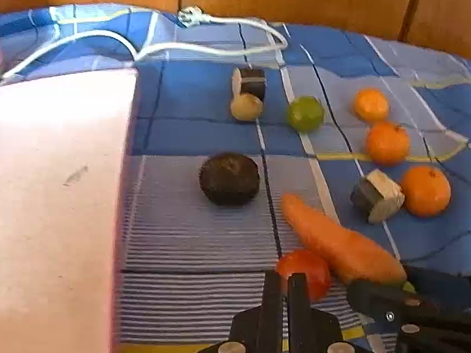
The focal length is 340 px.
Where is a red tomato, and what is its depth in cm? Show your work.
Location: (307, 262)
Edges: (277, 262), (331, 284)
Size in pixels = sqrt((331 - 277)^2 + (284 - 262)^2) = 58 px
True size: about 3.1 cm
Depth = focal length * true size / size in pixels = 340 * 3.1 / 58 = 18.2 cm
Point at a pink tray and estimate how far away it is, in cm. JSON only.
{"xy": [8, 235], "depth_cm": 16.8}
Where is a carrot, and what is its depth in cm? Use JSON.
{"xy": [354, 257], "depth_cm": 18.0}
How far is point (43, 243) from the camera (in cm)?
17.1
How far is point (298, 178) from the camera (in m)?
0.26
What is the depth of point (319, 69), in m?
0.39
